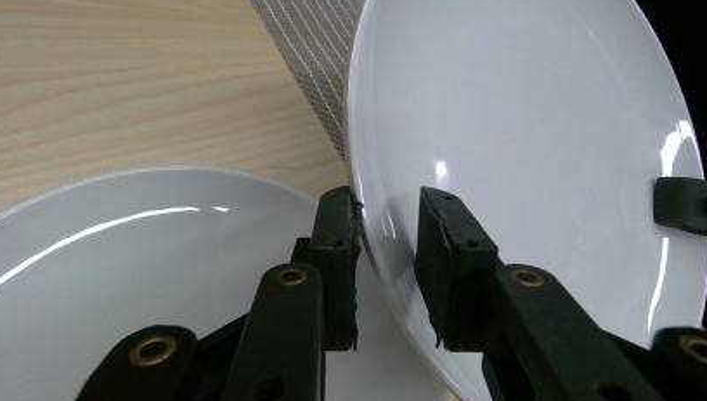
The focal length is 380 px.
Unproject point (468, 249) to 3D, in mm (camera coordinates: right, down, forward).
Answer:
(23, 10, 74)

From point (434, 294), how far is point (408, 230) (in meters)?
0.03

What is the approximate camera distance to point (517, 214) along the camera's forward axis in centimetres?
16.0

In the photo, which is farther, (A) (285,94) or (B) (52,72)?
(A) (285,94)

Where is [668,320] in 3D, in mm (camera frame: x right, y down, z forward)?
(148, 56, 174)

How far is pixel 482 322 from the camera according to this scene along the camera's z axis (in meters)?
0.08

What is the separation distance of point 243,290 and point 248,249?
2.0 centimetres

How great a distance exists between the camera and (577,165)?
0.580 feet

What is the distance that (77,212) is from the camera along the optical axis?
0.14 m

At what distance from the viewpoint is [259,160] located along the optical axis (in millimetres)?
217

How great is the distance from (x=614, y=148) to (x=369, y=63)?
0.14 m

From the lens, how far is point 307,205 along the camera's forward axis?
0.621 ft

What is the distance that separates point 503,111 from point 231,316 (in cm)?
15.1

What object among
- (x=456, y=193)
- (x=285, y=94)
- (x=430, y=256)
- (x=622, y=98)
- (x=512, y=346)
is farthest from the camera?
(x=285, y=94)

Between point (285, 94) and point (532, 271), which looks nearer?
point (532, 271)

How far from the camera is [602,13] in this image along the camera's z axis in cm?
18.9

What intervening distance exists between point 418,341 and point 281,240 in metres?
0.11

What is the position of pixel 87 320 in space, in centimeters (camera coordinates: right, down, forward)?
(-10.1, 4.5, 14.2)

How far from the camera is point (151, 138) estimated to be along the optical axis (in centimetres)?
19.3

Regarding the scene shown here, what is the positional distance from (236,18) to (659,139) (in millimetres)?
268

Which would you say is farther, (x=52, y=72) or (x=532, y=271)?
(x=52, y=72)

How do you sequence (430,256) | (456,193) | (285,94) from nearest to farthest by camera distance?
(430,256), (456,193), (285,94)

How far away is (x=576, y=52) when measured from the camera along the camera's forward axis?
18.5 centimetres
